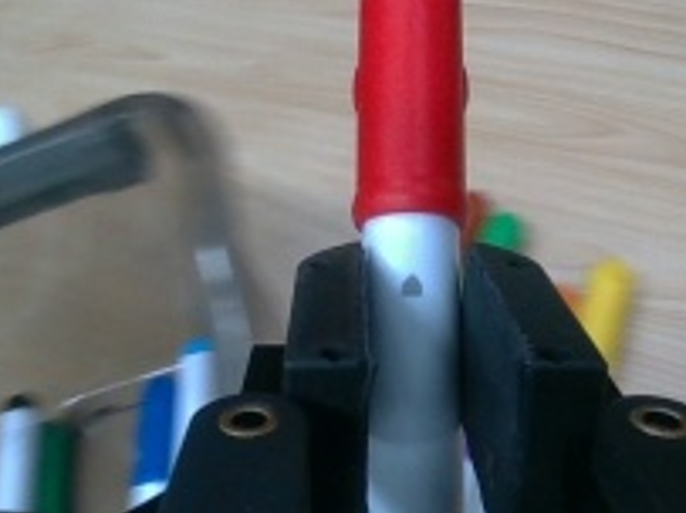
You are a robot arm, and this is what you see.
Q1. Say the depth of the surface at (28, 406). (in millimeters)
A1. around 301 millimeters

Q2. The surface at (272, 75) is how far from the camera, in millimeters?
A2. around 416 millimeters

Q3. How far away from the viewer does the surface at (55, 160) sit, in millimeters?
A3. around 237 millimeters

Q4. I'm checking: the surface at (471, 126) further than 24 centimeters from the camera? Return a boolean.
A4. true

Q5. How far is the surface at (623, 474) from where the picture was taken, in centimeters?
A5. around 7 centimeters

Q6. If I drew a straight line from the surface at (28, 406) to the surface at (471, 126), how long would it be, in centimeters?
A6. around 23 centimeters

